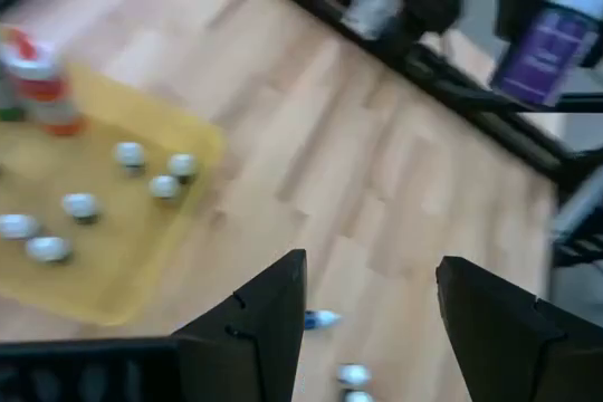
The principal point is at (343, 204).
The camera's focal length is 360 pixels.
Input: Measured from the gripper fingertips, where does the small bottle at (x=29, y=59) sit? Use cm and the camera axes x right, y down, z forward, and give x, y, z.
Output: -23.7, -12.4, 14.9
